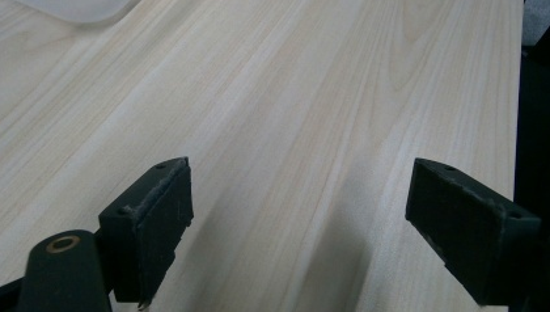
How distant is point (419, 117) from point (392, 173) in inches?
1.57

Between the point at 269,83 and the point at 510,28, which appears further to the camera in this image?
the point at 510,28

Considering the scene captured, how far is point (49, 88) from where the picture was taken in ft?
0.448

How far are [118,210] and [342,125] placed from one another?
111 millimetres

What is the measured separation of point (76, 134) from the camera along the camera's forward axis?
5.05 inches

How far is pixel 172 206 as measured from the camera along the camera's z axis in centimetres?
7.6

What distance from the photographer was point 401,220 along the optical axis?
0.127 m

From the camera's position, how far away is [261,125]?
140mm

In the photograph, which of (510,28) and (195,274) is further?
(510,28)

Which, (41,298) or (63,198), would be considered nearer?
(41,298)

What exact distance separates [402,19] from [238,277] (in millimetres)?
185

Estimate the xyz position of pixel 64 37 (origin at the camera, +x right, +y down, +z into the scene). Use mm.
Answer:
(-112, -63, 150)

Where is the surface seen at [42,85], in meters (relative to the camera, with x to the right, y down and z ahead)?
(-0.113, -0.034, 0.137)

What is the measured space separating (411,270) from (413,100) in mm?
90

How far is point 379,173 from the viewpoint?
13.6 cm

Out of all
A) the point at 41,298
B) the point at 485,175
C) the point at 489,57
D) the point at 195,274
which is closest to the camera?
the point at 41,298

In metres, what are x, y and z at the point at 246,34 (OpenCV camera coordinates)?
(-0.016, -0.071, 0.165)

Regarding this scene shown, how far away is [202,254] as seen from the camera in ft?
0.369

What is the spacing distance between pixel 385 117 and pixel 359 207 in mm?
54

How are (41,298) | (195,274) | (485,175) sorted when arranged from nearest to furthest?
(41,298), (195,274), (485,175)

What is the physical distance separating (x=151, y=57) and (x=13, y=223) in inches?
3.78

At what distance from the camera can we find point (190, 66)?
0.151 metres

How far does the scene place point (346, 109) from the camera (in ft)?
0.492
